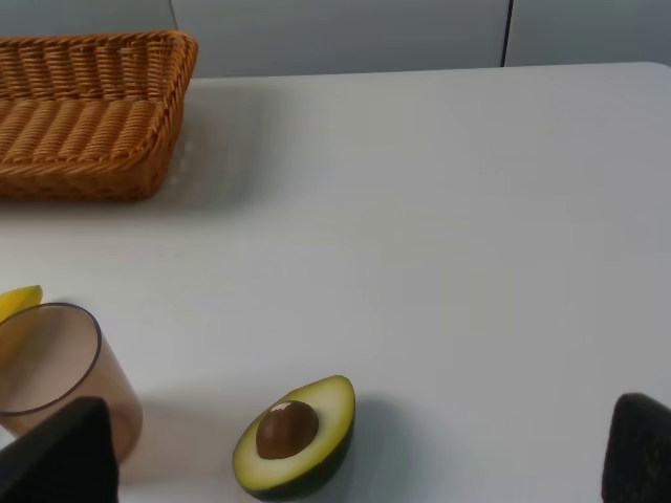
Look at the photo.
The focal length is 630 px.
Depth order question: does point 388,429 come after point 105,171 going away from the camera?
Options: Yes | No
No
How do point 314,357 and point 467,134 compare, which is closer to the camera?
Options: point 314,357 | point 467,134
point 314,357
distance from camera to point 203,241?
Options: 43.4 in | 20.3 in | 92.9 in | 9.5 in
20.3 in
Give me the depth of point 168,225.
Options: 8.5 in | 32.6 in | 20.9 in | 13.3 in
20.9 in
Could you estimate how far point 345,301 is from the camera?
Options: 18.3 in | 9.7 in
18.3 in
